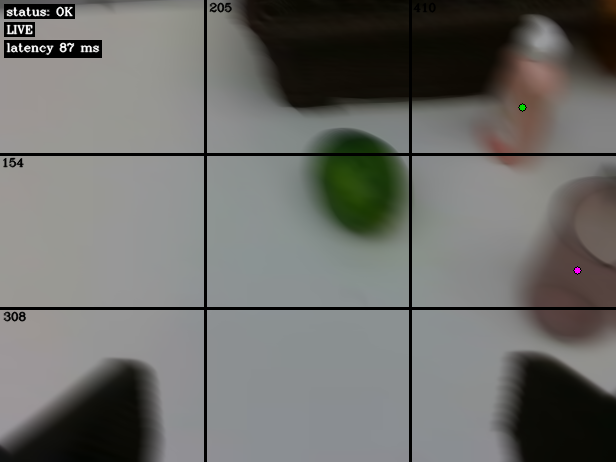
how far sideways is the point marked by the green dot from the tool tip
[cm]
right by 15.7 centimeters
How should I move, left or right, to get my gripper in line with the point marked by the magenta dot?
right
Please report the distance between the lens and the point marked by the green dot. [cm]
44.5 centimeters
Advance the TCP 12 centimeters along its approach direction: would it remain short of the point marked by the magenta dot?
yes
